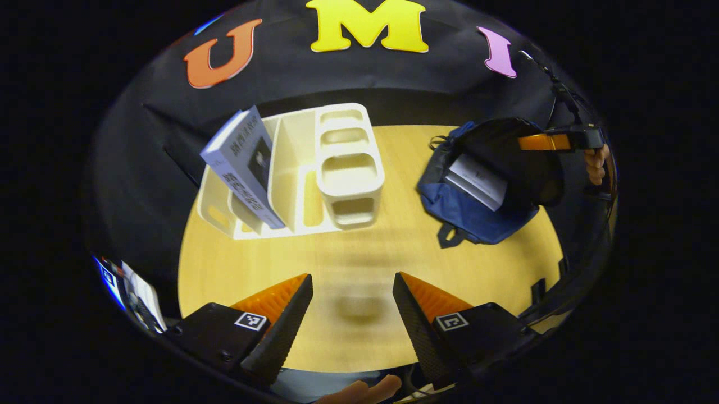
the spot at pixel x=503, y=180 distance from viewpoint (metres) = 0.34
the spot at pixel x=477, y=94 distance from lens (metres) = 0.36
the spot at pixel x=448, y=119 depth estimate (metres) = 0.50
the spot at pixel x=258, y=297 depth from viewpoint (metres) = 0.09
